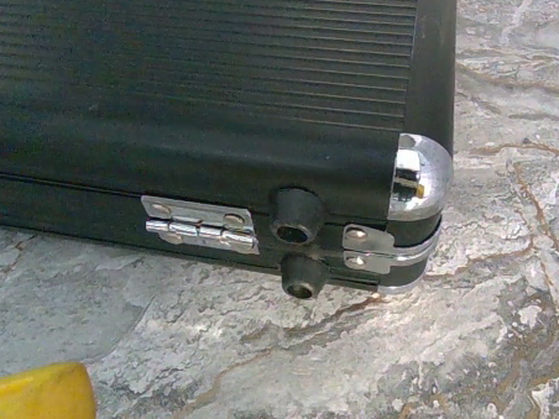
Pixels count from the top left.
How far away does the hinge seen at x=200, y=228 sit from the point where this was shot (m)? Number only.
0.140
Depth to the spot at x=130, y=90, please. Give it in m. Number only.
0.132
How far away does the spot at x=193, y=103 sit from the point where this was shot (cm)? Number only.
12.7
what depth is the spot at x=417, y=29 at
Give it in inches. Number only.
5.5
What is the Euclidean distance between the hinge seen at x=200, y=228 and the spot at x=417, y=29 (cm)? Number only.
8.6
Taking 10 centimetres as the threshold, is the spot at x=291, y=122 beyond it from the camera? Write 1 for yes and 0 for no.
1
